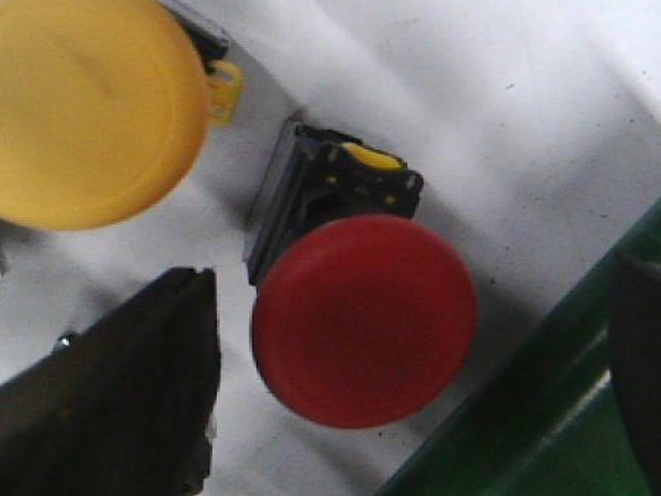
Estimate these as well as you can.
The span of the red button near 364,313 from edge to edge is 37 mm.
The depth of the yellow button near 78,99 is 100 mm.
